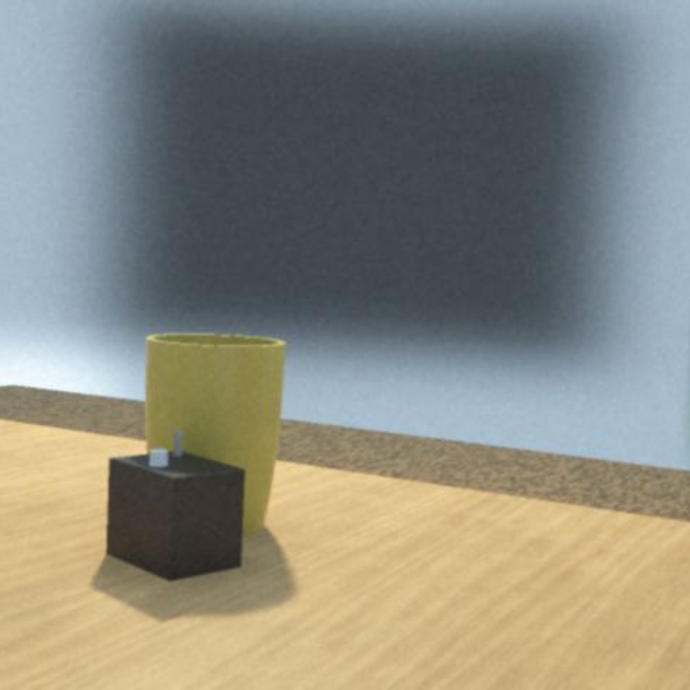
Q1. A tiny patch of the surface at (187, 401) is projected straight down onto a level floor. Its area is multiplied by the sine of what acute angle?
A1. 2 deg

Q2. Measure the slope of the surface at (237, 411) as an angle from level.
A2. 88 deg

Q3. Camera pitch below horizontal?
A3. 5 deg

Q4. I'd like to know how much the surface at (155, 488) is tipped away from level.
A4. 90 deg

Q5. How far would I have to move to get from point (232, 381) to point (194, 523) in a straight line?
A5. 0.10 m

